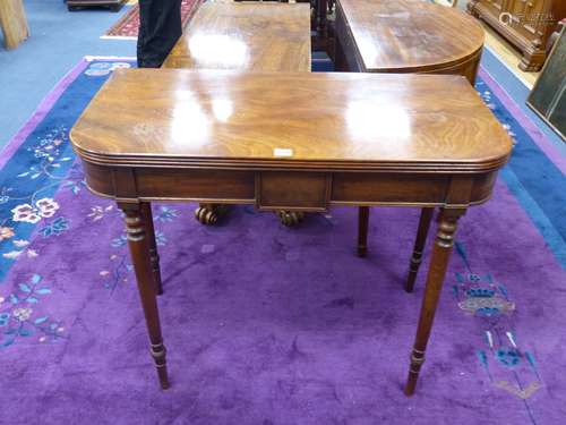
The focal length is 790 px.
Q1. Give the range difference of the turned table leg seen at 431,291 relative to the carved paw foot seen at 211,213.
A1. -2.9 ft.

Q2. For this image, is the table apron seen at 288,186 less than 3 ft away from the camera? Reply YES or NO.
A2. NO.

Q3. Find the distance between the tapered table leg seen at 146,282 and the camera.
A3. 6.4 ft.

